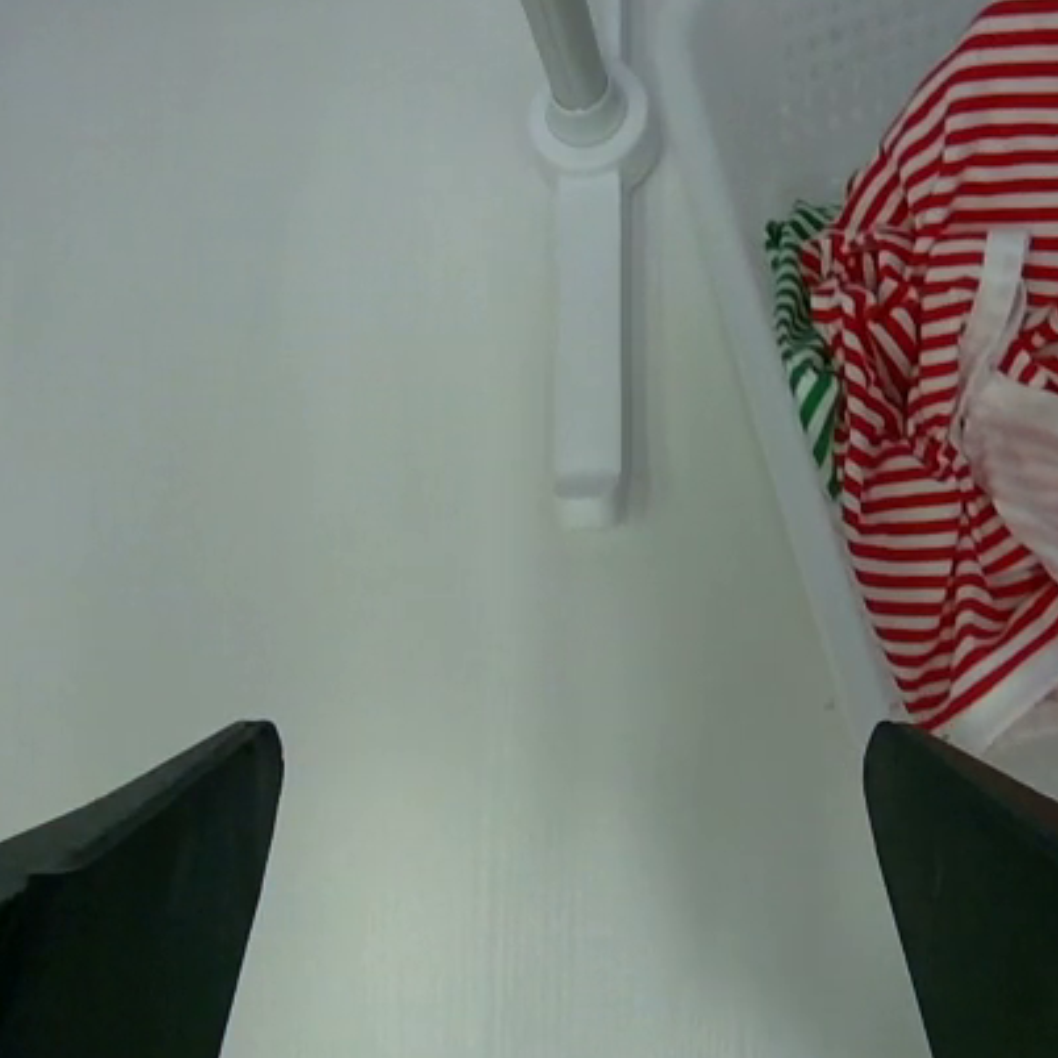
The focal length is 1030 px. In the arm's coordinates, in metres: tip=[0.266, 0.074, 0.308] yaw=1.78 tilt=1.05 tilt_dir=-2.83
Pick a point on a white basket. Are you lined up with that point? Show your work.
White basket: at (790, 64)
Going straight down, the gripper lands at: (700, 771)
Offset right in the image ~ 0.047 m
Offset up in the image ~ 0.273 m
Image right, in the arm's axes = (cos(yaw), sin(yaw)) = (cos(1.78), sin(1.78)) = (-0.208, 0.978)
Image up, in the arm's axes = (-sin(yaw), cos(yaw)) = (-0.978, -0.208)
Move = offset right * image right + offset up * image up = 0.047 * (-0.208, 0.978) + 0.273 * (-0.978, -0.208) = (-0.277, -0.011) m
New position = tip + move = (0.266, 0.074) + (-0.277, -0.011) = (-0.011, 0.063) m
Distance to move = sqrt((-0.277)**2 + (-0.011)**2) = 0.277 m
Lined up (within 0.02 m)? 0.277 >= 0.02, so no
